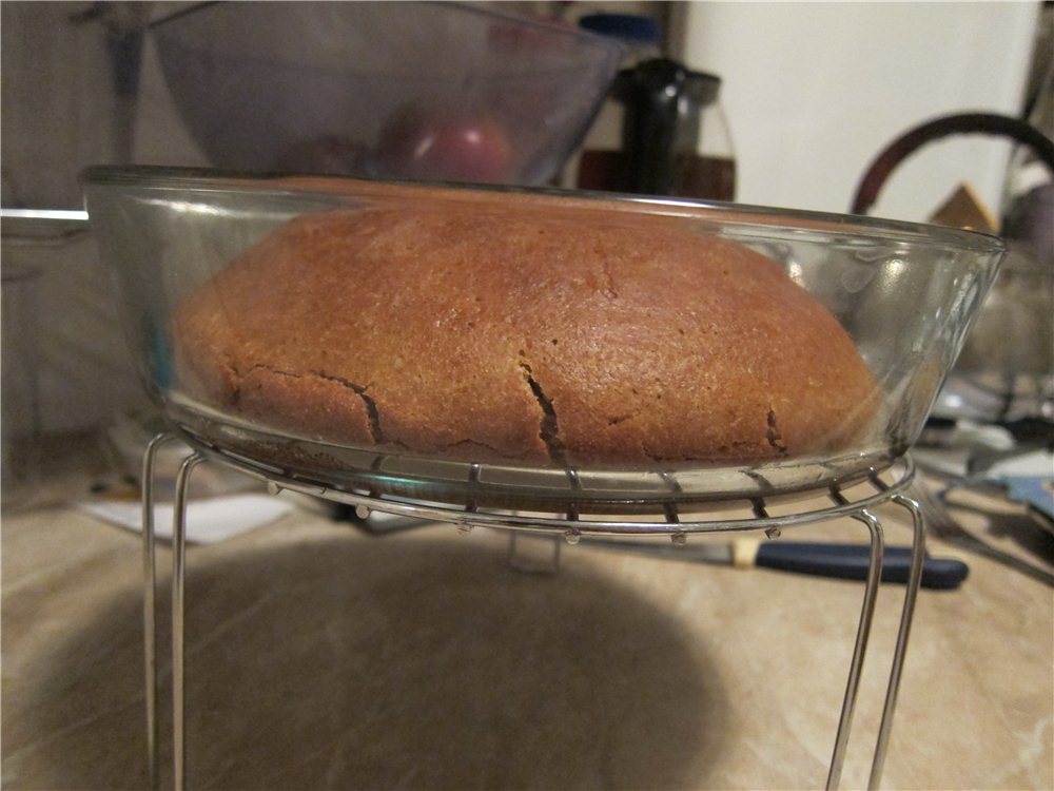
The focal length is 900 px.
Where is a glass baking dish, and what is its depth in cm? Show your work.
Position in the image: (531, 332)
Opposite edges: (120, 307), (955, 358)
Size in pixels = sqrt((955 - 120)**2 + (358 - 307)**2) = 837 px
True size ~ 24.3 cm
Distance = focal length * true size / size in pixels = 900 * 24.3 / 837 = 26.1 cm
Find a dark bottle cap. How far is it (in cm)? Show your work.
Position in the image: (622, 26)
Opposite edges: (579, 20), (658, 33)
Size in pixels = sqrt((658 - 579)**2 + (33 - 20)**2) = 80 px
True size ~ 4.6 cm
Distance = focal length * true size / size in pixels = 900 * 4.6 / 80 = 51.8 cm
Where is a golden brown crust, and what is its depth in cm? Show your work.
Position in the image: (523, 343)
Opposite edges: (180, 316), (865, 369)
Size in pixels = sqrt((865 - 180)**2 + (369 - 316)**2) = 687 px
True size ~ 19.8 cm
Distance = focal length * true size / size in pixels = 900 * 19.8 / 687 = 25.9 cm
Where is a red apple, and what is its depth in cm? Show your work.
Position in the image: (445, 147)
Opposite edges: (378, 141), (512, 153)
Size in pixels = sqrt((512 - 378)**2 + (153 - 141)**2) = 135 px
True size ~ 6.7 cm
Distance = focal length * true size / size in pixels = 900 * 6.7 / 135 = 44.7 cm
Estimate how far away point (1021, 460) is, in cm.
59.9
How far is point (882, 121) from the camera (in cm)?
70.2
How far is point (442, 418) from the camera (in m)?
0.254
